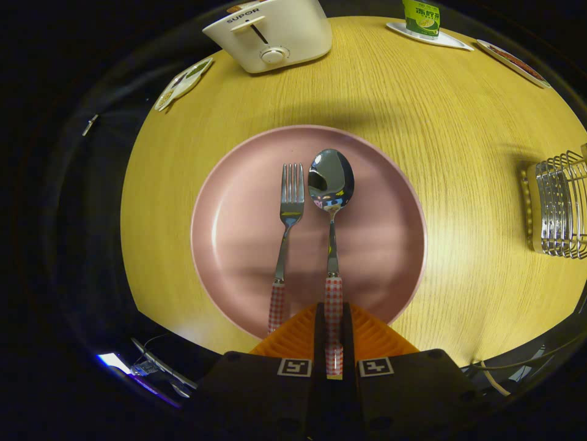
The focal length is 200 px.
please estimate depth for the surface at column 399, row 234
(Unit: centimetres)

approx. 13.8 cm

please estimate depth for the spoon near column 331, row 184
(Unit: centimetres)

approx. 15.6 cm

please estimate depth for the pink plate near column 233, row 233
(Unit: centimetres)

approx. 19.8 cm

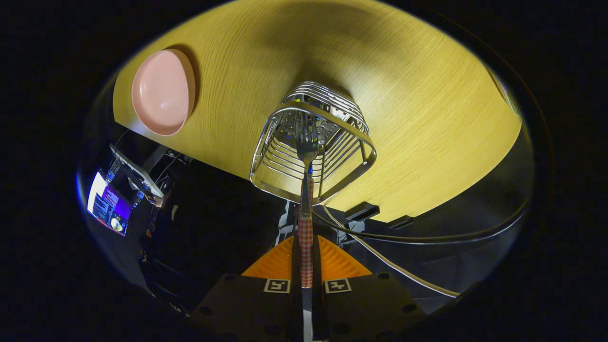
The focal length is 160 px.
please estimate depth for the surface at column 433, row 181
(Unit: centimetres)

approx. 23.0 cm

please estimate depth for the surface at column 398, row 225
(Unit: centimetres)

approx. 38.0 cm

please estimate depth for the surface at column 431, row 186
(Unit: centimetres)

approx. 24.4 cm

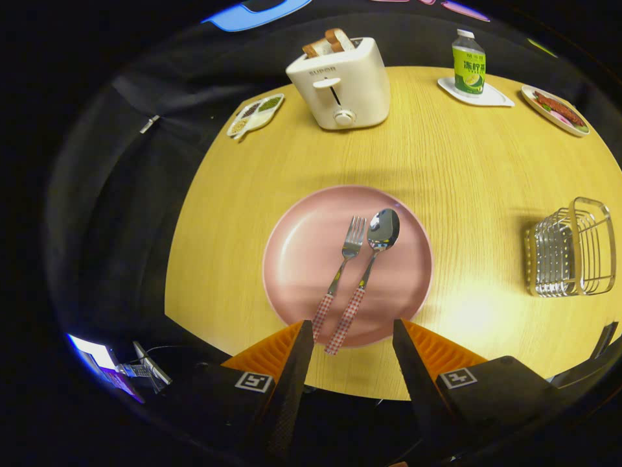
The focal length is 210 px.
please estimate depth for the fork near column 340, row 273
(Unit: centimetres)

approx. 24.5 cm

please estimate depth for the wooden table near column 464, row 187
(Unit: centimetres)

approx. 21.4 cm

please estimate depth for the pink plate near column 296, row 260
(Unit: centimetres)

approx. 28.1 cm

